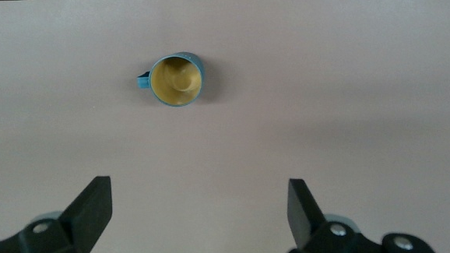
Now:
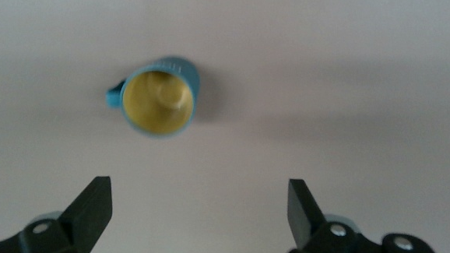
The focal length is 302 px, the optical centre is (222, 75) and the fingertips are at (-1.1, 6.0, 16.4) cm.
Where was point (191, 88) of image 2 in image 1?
[199, 69]
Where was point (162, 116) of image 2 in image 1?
[177, 94]
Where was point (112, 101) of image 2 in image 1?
[142, 82]
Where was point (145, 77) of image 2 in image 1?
[163, 67]
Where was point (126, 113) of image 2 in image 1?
[152, 90]
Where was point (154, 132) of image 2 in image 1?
[172, 105]
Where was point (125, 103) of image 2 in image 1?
[152, 83]
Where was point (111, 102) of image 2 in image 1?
[142, 82]
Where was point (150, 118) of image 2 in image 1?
[168, 96]
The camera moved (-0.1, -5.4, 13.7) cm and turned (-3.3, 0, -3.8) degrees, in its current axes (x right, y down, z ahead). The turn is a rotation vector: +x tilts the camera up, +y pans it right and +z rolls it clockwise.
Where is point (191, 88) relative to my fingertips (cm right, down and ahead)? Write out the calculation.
Same point in image 1: (199, 69)
Lens distortion: small
Corrected for the turn = (199, 69) rotated by (3.3, 0, 3.8) degrees = (200, 50)
Parallax in y = 50 − 88 = -38 px
Pixels from centre = 50 − 75 = -25 px
Depth = (focal length × move down − pixels from centre × move ahead) ÷ parallax = (302 × (-5.4) − (-25) × 13.7) ÷ (-38) = (-1630.8 − (-342.5)) ÷ (-38) = -1288.3 ÷ (-38) = 33.9 cm
Right of the camera = (x − centre x) × depth ÷ focal length = (191 − 222) × 33.9 ÷ 302 = -3.5 cm
Down from the camera = (y − centre y) × depth ÷ focal length = (88 − 75) × 33.9 ÷ 302 = 1.5 cm
Offset = (right, down, depth) − fingertips = (-3.5, 1.5, 33.9) − (-1.1, 6.0, 16.4) = (-2.4, -4.5, 17.5) cm
Would closing now pinch that exact spot? no
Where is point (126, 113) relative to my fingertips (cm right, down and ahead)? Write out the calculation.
Same point in image 1: (152, 90)
Lens distortion: small
Corrected for the turn = (152, 90) rotated by (3.3, 0, 3.8) degrees = (152, 68)
Parallax in y = 68 − 113 = -45 px
Pixels from centre = 68 − 75 = -7 px
Depth = (focal length × move down − pixels from centre × move ahead) ÷ parallax = (302 × (-5.4) − (-7) × 13.7) ÷ (-45) = (-1630.8 − (-95.9)) ÷ (-45) = -1534.9 ÷ (-45) = 34.1 cm
Right of the camera = (x − centre x) × depth ÷ focal length = (126 − 222) × 34.1 ÷ 302 = -10.8 cm
Down from the camera = (y − centre y) × depth ÷ focal length = (113 − 75) × 34.1 ÷ 302 = 4.3 cm
Offset = (right, down, depth) − fingertips = (-10.8, 4.3, 34.1) − (-1.1, 6.0, 16.4) = (-9.7, -1.7, 17.7) cm
Would closing now pinch that exact spot? no
